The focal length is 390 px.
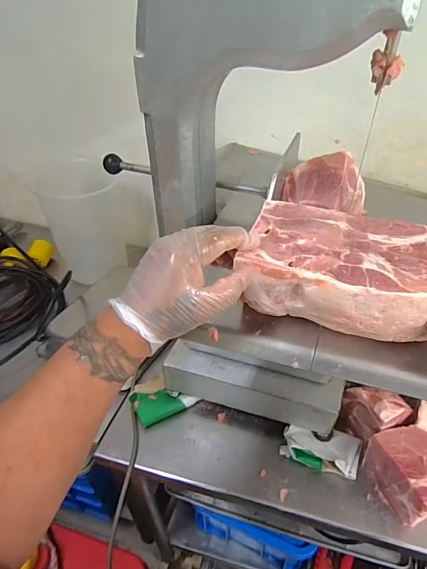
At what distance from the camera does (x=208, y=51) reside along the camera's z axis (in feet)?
1.42

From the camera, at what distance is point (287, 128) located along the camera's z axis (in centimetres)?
88.3

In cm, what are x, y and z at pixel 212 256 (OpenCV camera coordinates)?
(0.1, -2.3, 35.1)

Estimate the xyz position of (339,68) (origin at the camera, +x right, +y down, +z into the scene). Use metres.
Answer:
(0.250, -0.415, 0.780)

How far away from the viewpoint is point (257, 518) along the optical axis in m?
1.00

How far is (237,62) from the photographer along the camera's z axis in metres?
0.43

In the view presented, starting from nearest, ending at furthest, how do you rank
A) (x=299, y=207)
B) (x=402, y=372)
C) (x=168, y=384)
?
(x=402, y=372)
(x=299, y=207)
(x=168, y=384)

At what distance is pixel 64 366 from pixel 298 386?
49.1 cm

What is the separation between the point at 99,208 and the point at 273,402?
673 millimetres

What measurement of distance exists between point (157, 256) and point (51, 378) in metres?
0.14

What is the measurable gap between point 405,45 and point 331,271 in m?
0.61

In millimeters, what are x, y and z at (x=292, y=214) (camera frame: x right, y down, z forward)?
(90, -76, 437)

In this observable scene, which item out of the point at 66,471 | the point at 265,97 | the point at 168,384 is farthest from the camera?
the point at 265,97

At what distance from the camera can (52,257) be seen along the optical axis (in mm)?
1202

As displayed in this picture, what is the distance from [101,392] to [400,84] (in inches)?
30.97

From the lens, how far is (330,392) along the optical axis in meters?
0.70

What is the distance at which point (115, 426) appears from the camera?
76.9 centimetres

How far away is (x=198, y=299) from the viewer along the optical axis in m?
0.34

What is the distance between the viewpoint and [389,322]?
1.179ft

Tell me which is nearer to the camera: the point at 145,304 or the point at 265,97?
the point at 145,304

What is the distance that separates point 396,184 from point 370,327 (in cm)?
60.3

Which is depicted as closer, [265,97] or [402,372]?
[402,372]

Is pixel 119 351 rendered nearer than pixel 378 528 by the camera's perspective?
Yes
